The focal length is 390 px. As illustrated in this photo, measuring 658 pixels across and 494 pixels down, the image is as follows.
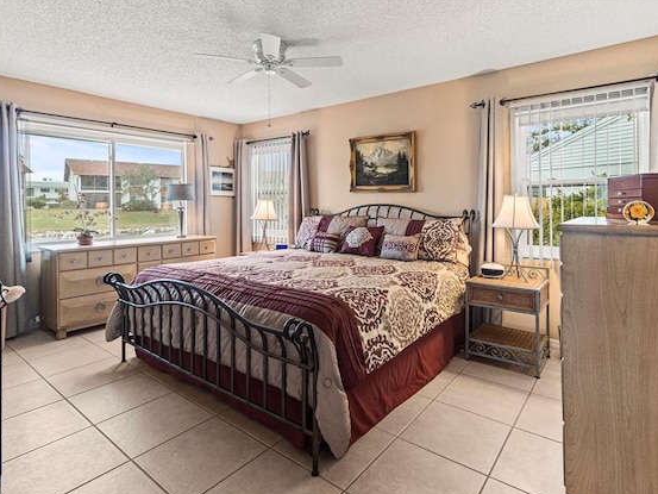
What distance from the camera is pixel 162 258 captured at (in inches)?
181

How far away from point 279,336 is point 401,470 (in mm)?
889

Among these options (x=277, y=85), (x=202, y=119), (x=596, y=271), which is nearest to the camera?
(x=596, y=271)

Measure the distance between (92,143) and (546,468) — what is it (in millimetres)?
5274

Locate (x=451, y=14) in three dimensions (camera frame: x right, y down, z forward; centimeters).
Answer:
(83, -157, 261)

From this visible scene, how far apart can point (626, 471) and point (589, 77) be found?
306 centimetres

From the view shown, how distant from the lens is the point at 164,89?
13.9 feet

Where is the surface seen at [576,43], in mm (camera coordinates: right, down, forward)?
(1962, -1613, 3046)

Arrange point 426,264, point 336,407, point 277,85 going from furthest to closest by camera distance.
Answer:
point 277,85 → point 426,264 → point 336,407

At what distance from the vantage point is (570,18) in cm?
266

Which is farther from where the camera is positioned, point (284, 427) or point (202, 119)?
point (202, 119)

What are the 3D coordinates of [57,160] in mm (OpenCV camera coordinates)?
(-3035, -971, 4325)

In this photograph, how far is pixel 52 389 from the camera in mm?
2724

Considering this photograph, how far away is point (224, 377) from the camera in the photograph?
245 centimetres

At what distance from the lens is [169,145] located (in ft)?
17.3

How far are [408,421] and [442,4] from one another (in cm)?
263

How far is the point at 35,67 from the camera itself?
3551mm

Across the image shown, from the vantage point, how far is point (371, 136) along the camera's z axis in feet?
14.9

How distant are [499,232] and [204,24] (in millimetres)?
3021

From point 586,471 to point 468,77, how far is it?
348 centimetres

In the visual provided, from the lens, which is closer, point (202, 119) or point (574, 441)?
point (574, 441)

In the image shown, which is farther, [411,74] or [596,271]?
[411,74]

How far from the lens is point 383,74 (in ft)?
12.3
